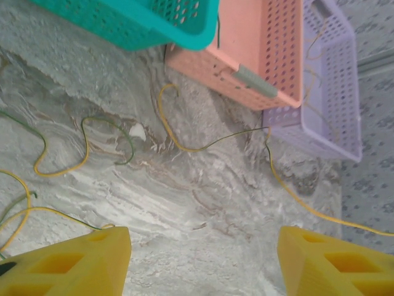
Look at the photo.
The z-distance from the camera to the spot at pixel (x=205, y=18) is 22.4 centimetres.
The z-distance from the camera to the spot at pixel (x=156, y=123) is 29.7 centimetres.
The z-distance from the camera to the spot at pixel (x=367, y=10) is 56.6 centimetres.
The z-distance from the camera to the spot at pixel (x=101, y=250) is 7.1 centimetres.
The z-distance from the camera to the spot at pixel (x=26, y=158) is 20.9 centimetres.
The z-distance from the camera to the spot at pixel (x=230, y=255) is 34.9 centimetres.
